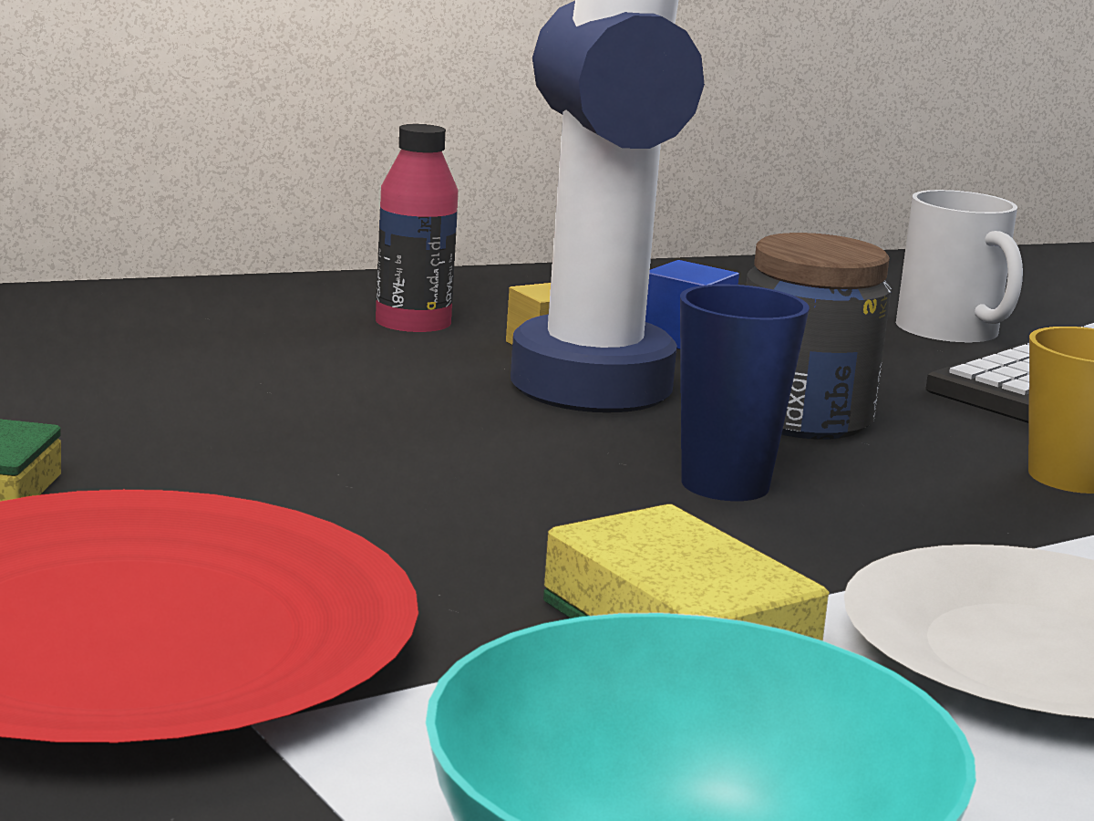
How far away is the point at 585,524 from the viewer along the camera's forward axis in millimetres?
862

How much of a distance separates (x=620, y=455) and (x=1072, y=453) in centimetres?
24.7

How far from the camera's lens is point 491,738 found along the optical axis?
663 mm

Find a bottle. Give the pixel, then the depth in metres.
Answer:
[417,234], 1.240 metres

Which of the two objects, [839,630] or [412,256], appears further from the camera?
[412,256]

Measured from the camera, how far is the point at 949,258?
131.1 centimetres

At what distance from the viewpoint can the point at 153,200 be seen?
52.23 inches

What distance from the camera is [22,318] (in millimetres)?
1228

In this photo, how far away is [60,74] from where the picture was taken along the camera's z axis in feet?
4.18

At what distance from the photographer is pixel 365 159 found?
137.7cm

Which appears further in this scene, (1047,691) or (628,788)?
(1047,691)

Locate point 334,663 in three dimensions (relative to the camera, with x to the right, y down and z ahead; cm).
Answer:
(-8.5, 10.1, 76.5)

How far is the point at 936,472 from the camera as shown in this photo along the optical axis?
1.07 meters

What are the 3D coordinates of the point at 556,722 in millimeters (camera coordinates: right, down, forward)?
(3, 111, 686)

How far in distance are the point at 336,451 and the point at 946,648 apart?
0.36m

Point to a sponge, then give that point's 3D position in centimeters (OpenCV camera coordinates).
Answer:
(675,573), at (5.5, 6.9, 81.7)

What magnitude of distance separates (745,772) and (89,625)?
289 mm

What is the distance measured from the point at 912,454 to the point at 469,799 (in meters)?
0.58

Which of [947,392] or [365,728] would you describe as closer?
[365,728]
